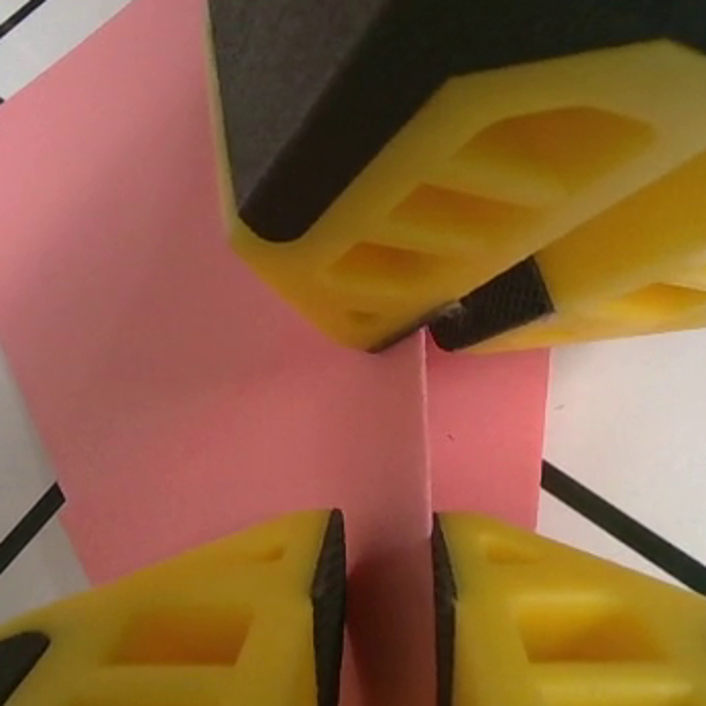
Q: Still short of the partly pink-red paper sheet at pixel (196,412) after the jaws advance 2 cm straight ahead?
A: yes
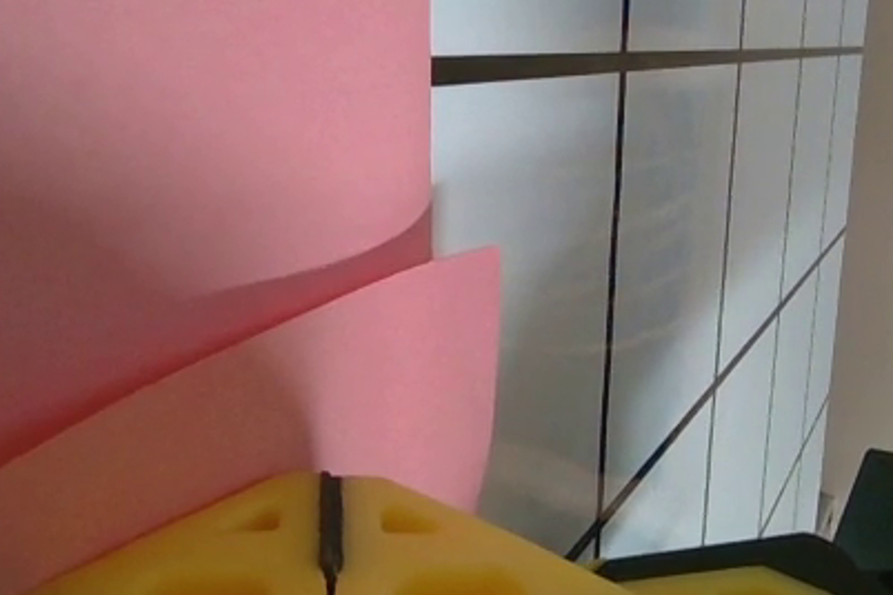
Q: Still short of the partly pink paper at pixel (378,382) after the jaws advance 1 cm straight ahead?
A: yes
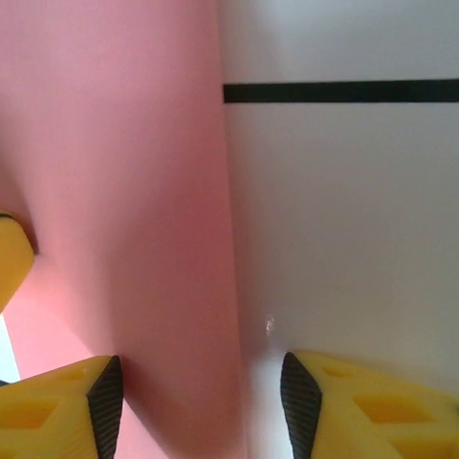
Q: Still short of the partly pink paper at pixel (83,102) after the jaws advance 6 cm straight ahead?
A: no
